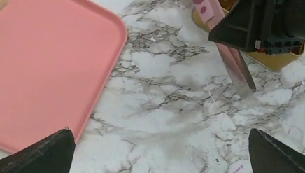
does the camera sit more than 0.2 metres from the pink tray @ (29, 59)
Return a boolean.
true

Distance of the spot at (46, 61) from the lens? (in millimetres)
383

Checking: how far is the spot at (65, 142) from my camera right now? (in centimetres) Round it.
14

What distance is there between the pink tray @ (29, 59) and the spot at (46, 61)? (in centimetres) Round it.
2

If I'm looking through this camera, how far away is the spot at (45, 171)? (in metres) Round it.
0.12

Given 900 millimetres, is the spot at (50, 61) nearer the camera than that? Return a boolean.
true

